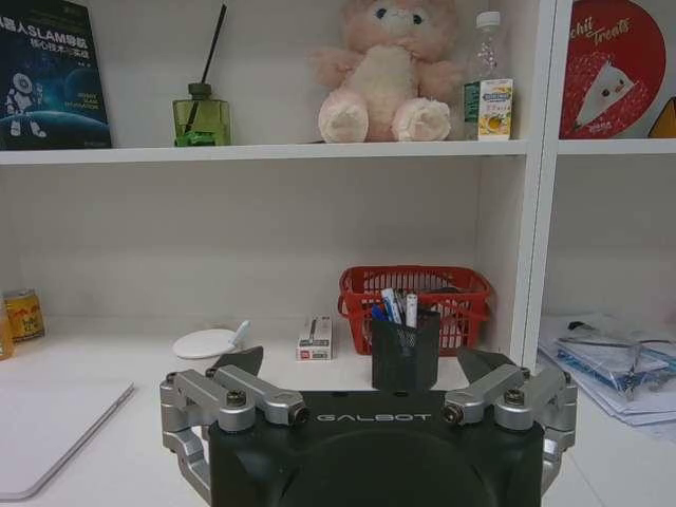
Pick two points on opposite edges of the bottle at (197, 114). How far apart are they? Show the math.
True size ≈ 10.0 cm
Edges: (174, 115), (229, 113)
Apparent size = √((229 − 174)² + (115 − 113)²) = 55 px
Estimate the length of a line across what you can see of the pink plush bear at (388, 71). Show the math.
True size ≈ 22.5 cm
Edges: (315, 71), (458, 71)
Apparent size = 458 − 315 = 143 px
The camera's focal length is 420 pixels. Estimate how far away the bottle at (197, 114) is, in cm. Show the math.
Depth = focal length × true size / apparent size = 420 × 10.0 / 55 = 76.4 cm
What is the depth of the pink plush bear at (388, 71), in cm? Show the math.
Depth = focal length × true size / apparent size = 420 × 22.5 / 143 = 66.1 cm
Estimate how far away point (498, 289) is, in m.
0.66
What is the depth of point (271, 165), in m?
0.80
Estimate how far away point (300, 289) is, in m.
0.86
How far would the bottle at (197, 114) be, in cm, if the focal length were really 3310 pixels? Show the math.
Depth = focal length × true size / apparent size = 3310 × 10.0 / 55 = 601.8 cm
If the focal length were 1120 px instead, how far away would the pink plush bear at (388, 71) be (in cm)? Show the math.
Depth = focal length × true size / apparent size = 1120 × 22.5 / 143 = 176.2 cm
